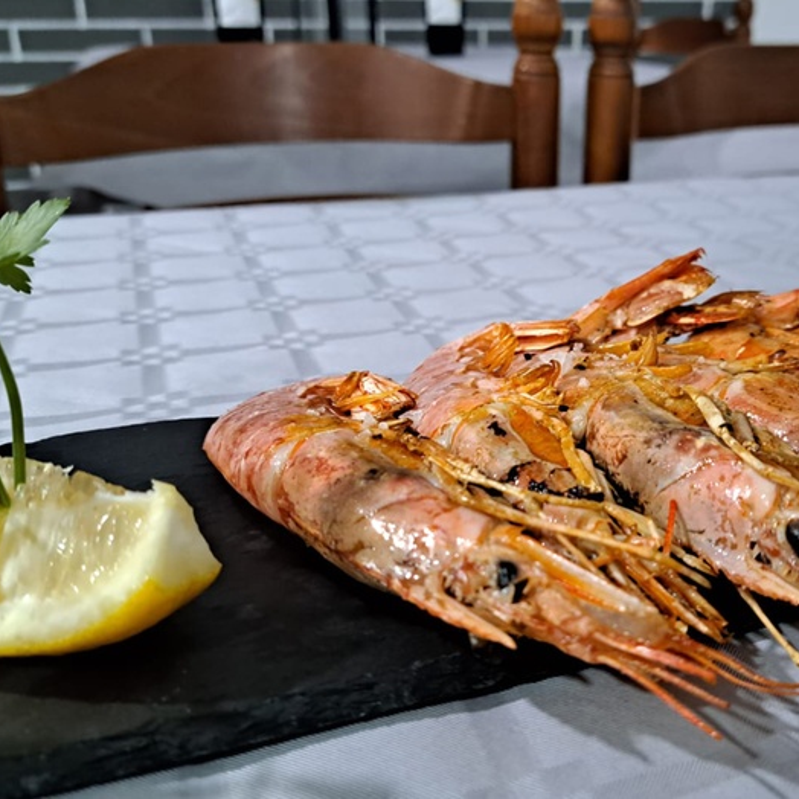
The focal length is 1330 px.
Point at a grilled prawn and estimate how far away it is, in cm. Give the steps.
Location: (442, 532)
Edges: (227, 413), (786, 688)
Size in the image = √((786 − 227)² + (688 − 413)²) = 623 px
Physical size ≈ 12.3 cm
Distance = focal length × physical size ÷ size in the image = 1330 × 12.3 ÷ 623 = 26.3 cm
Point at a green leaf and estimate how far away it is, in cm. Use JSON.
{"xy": [5, 247], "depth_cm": 25.4}
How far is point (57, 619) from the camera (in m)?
0.239
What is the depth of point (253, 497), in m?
0.296
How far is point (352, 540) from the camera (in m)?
0.265
